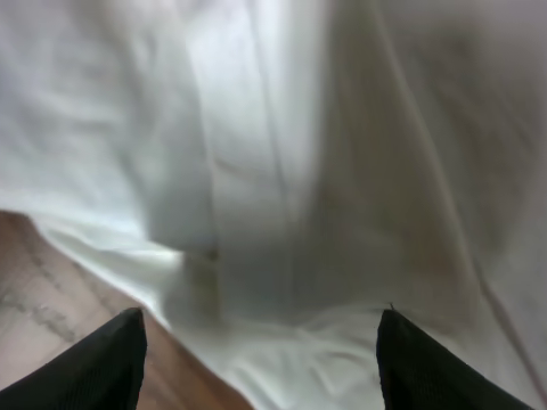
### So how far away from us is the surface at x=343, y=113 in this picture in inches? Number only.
5.0

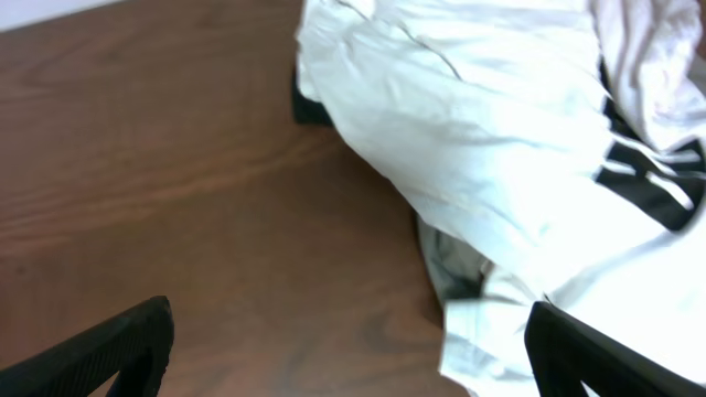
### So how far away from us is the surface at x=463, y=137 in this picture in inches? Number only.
12.6

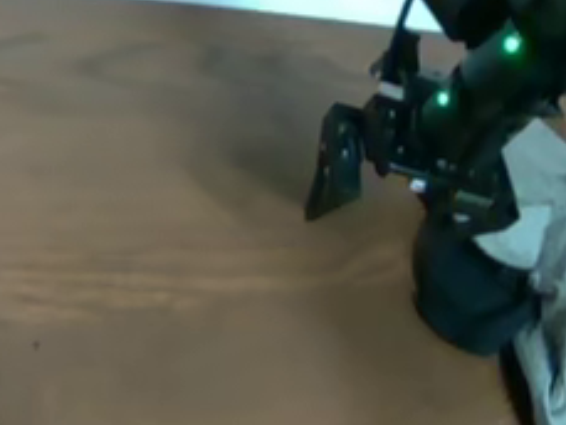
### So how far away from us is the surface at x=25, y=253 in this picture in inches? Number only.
22.8

